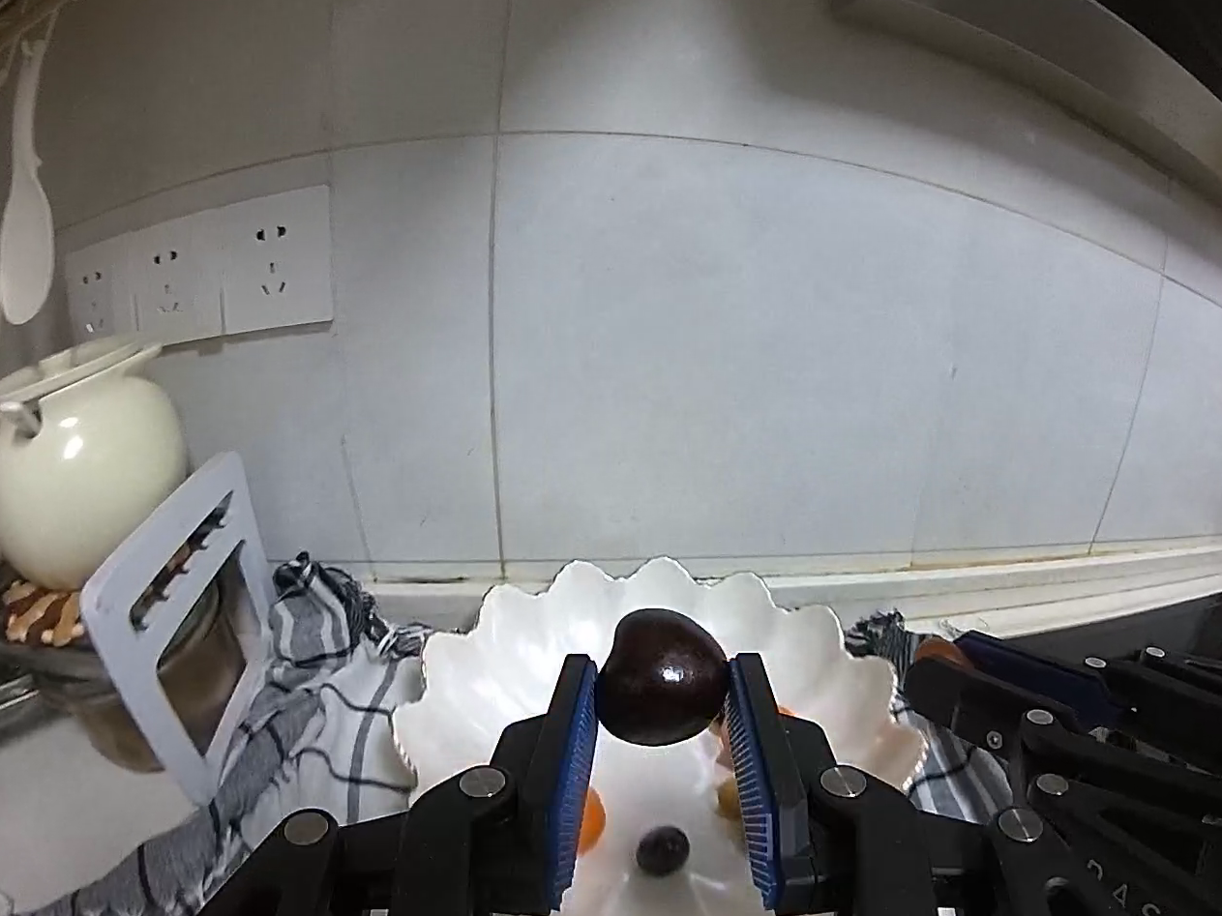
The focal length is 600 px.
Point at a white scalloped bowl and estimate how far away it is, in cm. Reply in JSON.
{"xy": [514, 675], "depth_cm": 36.6}
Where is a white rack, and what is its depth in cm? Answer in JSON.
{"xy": [180, 607], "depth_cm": 25.4}
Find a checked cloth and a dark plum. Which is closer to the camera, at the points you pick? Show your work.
Checked cloth: at (320, 714), depth ≈ 33.0 cm
Dark plum: at (664, 680), depth ≈ 11.4 cm
Depths: 11.4 < 33.0
Closer: dark plum
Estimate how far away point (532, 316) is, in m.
0.355
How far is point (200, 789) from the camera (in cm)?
24.3
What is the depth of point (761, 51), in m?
0.287
